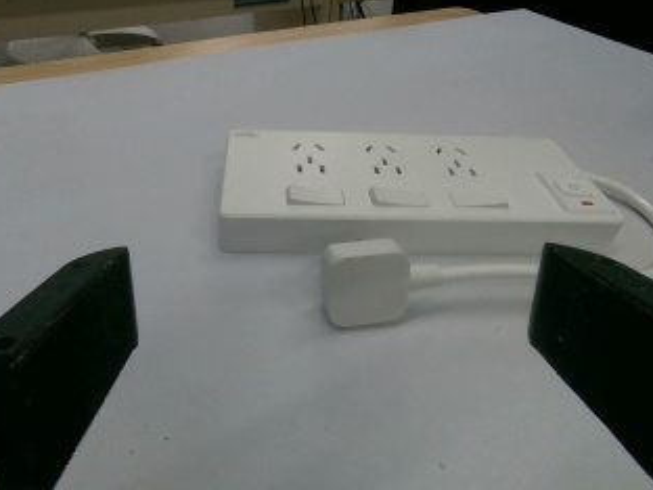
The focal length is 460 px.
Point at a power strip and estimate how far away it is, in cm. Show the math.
Position in the image: (451, 193)
Edges: (222, 191), (599, 191)
Apparent size = 599 − 222 = 377 px
Real size ≈ 20.5 cm
Distance from the camera = focal length × real size ÷ apparent size = 460 × 20.5 ÷ 377 = 25.0 cm
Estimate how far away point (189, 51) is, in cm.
49.3
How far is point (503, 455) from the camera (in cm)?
16.5
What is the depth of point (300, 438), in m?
0.166
